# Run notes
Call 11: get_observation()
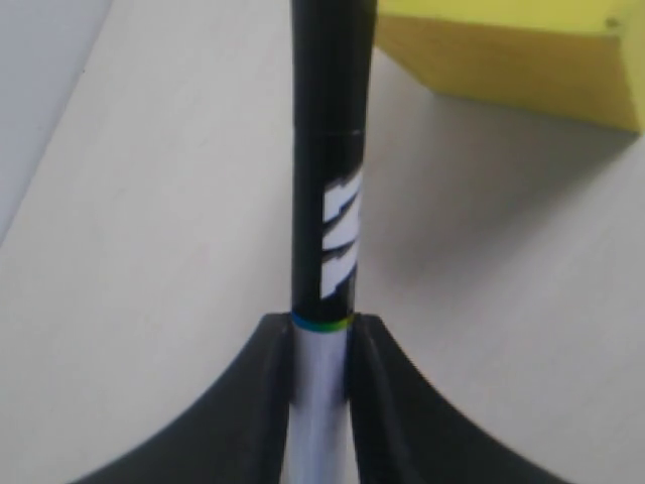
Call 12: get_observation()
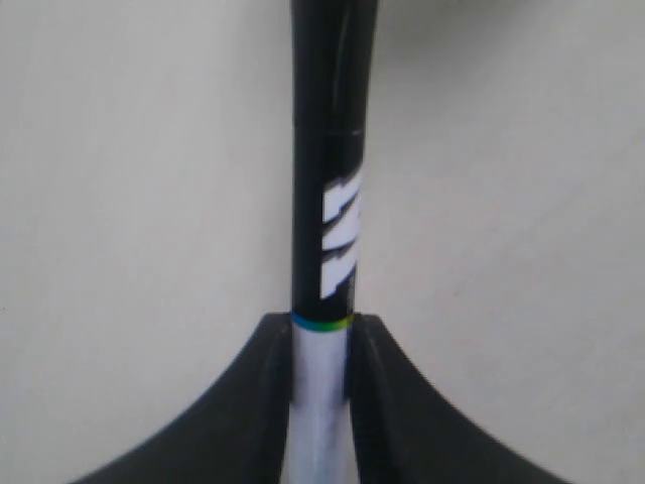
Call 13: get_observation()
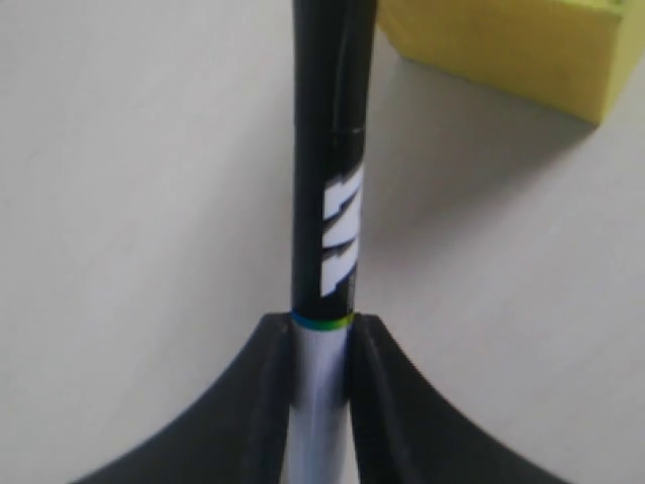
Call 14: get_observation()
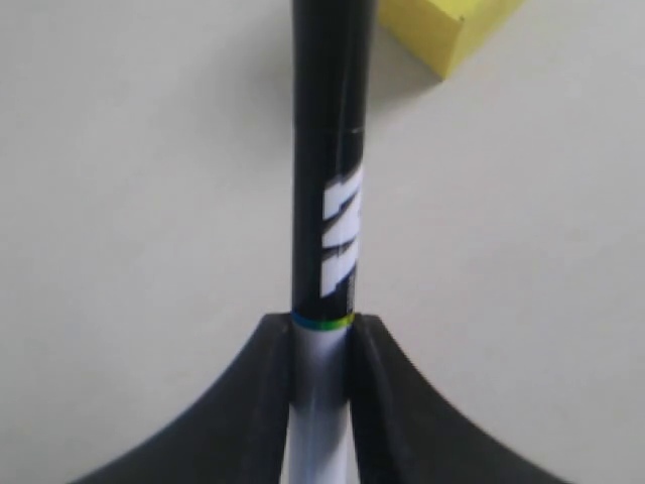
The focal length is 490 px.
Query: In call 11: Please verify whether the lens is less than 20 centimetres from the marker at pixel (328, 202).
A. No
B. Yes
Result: B
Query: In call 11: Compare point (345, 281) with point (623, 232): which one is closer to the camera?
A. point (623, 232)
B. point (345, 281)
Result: B
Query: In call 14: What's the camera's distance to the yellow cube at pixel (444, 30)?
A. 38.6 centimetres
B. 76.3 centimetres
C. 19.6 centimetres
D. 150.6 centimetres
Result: C
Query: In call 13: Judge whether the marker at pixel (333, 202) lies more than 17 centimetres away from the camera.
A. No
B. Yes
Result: A
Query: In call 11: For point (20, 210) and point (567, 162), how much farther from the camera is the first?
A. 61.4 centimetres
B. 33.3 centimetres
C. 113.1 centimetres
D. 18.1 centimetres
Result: D
